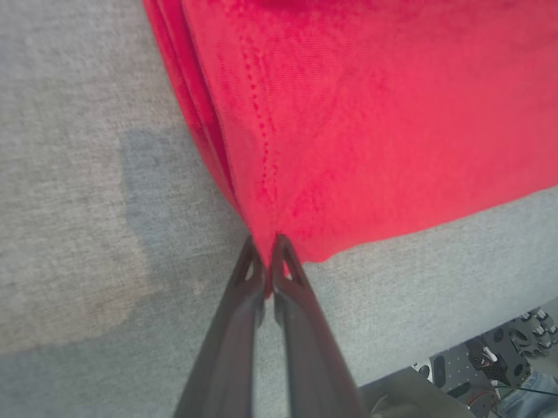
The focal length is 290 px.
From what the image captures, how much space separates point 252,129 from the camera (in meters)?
0.085

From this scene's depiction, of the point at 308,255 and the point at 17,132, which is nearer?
the point at 17,132

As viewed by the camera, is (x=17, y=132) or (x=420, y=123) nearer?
(x=17, y=132)

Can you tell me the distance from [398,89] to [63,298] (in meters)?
0.124

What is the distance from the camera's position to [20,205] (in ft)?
0.250

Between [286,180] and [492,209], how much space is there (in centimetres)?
10.6

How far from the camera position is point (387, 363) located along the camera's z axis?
152 millimetres

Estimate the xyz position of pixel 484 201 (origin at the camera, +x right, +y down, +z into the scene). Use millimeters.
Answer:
(88, -3, 123)

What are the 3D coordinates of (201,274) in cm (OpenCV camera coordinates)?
(-2.6, 2.2, 9.6)

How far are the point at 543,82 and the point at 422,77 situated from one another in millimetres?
63

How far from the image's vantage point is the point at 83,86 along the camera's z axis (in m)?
0.075

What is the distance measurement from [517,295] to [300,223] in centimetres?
16.4

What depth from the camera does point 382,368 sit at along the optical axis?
153 mm

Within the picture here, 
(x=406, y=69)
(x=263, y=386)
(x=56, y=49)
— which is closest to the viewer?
(x=56, y=49)

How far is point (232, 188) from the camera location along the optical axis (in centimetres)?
8.8

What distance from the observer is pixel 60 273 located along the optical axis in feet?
0.273

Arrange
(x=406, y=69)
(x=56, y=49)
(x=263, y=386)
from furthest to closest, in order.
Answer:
(x=263, y=386), (x=406, y=69), (x=56, y=49)

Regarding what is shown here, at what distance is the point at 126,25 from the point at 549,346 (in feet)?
2.113

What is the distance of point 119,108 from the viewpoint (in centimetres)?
7.8

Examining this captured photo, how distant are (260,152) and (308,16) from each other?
41 millimetres

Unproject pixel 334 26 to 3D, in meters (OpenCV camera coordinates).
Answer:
(0.016, -0.053, 0.083)

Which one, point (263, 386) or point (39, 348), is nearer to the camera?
point (39, 348)

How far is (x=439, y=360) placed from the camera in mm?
442
